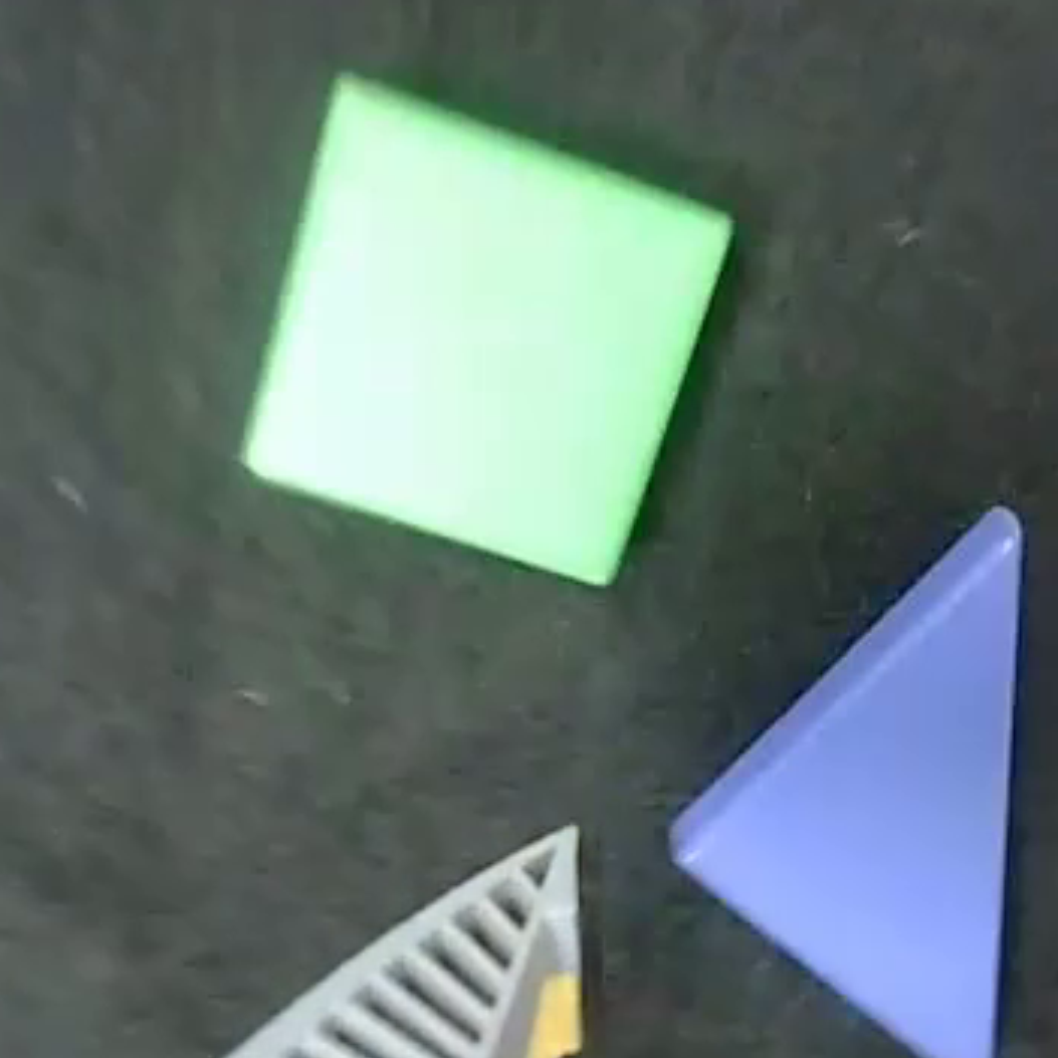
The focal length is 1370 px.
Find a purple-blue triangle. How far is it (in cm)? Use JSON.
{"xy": [884, 812], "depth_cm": 13.7}
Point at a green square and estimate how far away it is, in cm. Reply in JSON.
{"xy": [486, 327], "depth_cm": 11.6}
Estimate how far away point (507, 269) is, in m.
0.115
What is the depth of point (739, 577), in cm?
13.4
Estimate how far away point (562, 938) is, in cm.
11.4
